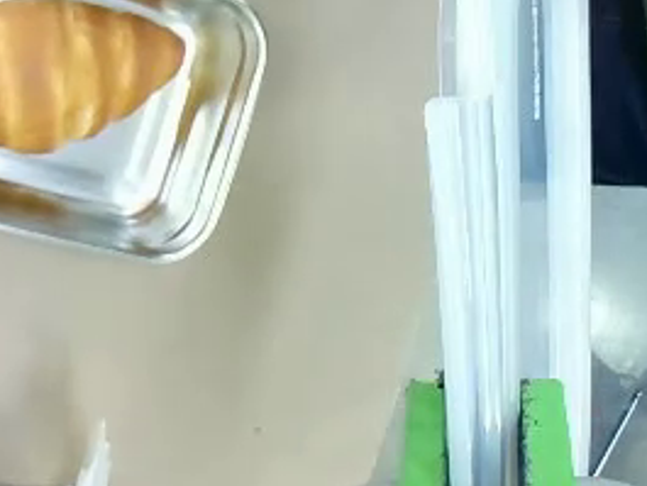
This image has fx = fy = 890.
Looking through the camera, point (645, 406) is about 2013 mm away.
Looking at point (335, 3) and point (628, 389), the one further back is point (628, 389).
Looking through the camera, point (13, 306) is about 411 mm away.
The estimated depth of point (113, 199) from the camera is 422 mm.
